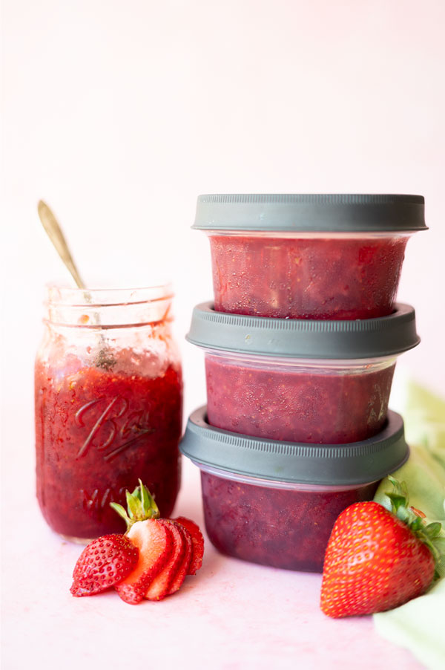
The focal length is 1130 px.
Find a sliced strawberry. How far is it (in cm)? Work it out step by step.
Pixel: (147, 558)
Edges: (130, 604), (159, 521)
Size in the image = sqrt((159 - 130)^2 + (604 - 521)^2) = 88 px
Real size ≈ 4.2 cm
Depth = focal length * real size / size in the image = 1130 * 4.2 / 88 = 53.9 cm
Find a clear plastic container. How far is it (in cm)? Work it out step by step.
Pixel: (308, 253)
Edges: (213, 253), (404, 251)
Size in the image = sqrt((404 - 213)^2 + (253 - 251)^2) = 191 px
Real size ≈ 9.2 cm
Depth = focal length * real size / size in the image = 1130 * 9.2 / 191 = 54.4 cm
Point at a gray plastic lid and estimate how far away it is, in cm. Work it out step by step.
Pixel: (312, 213)
Edges: (196, 211), (423, 213)
Size in the image = sqrt((423 - 196)^2 + (213 - 211)^2) = 227 px
Real size ≈ 10.6 cm
Depth = focal length * real size / size in the image = 1130 * 10.6 / 227 = 52.8 cm
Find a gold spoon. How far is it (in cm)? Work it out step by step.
Pixel: (73, 270)
Edges: (41, 200), (111, 366)
Size in the image = sqrt((111 - 41)^2 + (366 - 200)^2) = 180 px
Real size ≈ 9.5 cm
Depth = focal length * real size / size in the image = 1130 * 9.5 / 180 = 59.6 cm
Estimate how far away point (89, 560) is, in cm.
54.3
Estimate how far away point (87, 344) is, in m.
0.590
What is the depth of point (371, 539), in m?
0.513
